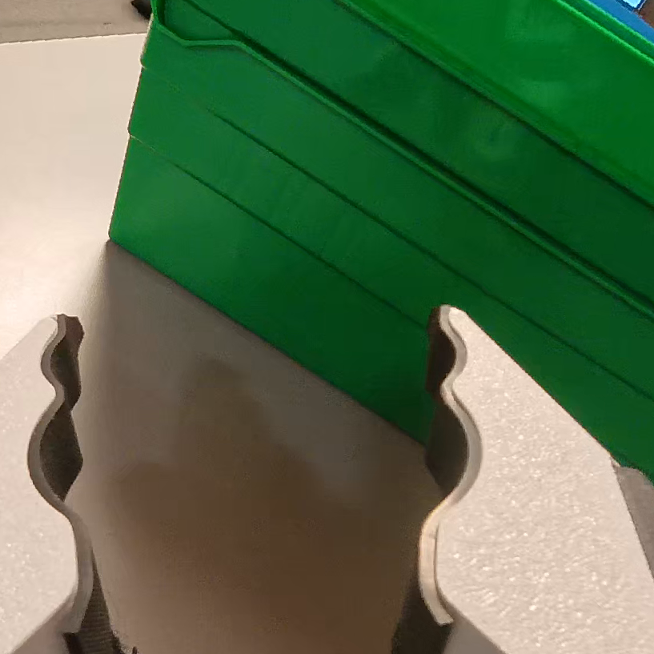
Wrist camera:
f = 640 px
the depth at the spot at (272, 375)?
Roughly 0.262 metres.
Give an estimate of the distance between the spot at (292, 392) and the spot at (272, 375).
Roughly 0.011 metres.
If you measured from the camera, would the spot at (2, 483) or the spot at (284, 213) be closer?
The spot at (2, 483).
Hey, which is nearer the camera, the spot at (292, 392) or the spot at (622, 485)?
The spot at (622, 485).
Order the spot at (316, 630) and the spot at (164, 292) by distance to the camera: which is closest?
The spot at (316, 630).
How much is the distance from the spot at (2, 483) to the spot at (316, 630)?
Roughly 0.134 metres.
